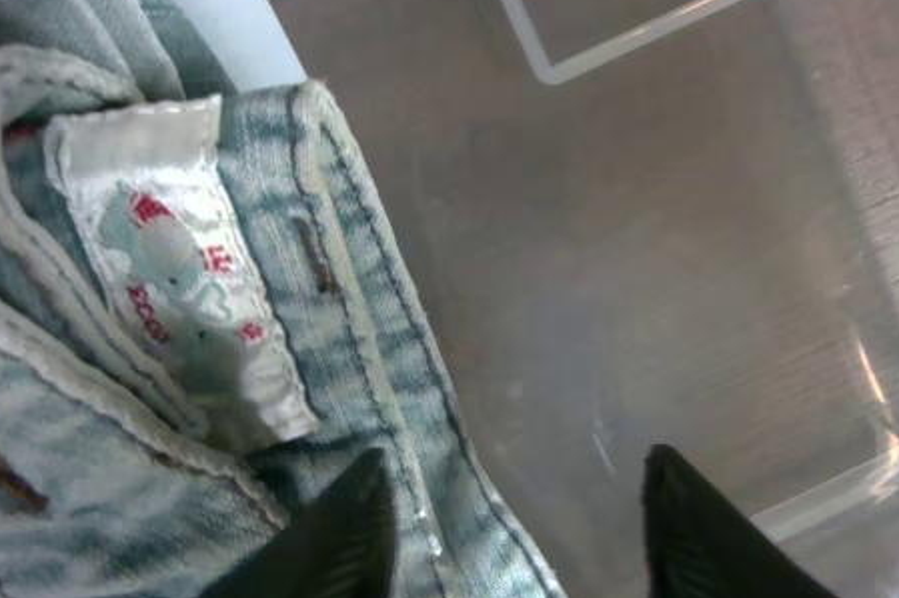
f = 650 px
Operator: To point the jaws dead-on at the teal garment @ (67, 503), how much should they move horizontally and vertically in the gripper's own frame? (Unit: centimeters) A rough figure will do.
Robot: Left 7 cm and down 1 cm
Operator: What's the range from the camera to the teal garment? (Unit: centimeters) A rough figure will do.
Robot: 10 cm
